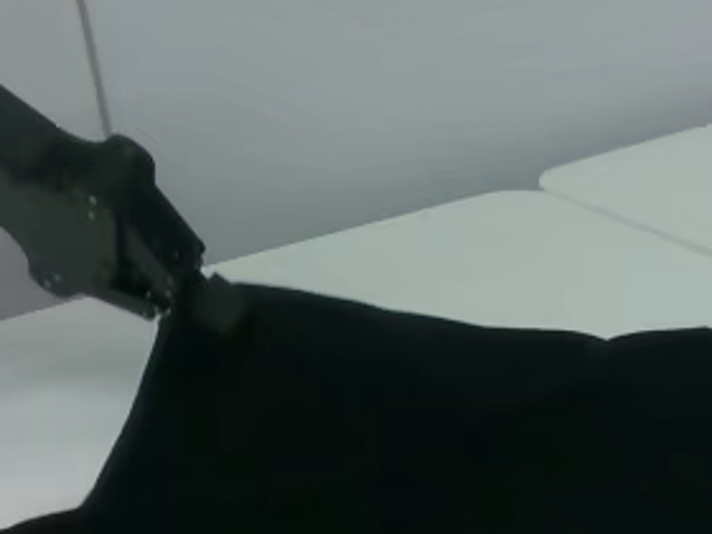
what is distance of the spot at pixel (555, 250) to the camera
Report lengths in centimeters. It's 73.6 centimeters away.
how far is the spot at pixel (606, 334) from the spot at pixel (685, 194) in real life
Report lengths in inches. Best guess: 7.4 inches.
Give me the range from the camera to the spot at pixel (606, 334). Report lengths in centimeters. 62.6 centimeters or so.
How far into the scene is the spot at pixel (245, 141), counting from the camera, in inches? 33.1 inches.
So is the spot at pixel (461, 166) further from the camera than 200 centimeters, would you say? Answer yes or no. No
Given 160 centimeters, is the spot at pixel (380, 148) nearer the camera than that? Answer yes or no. Yes
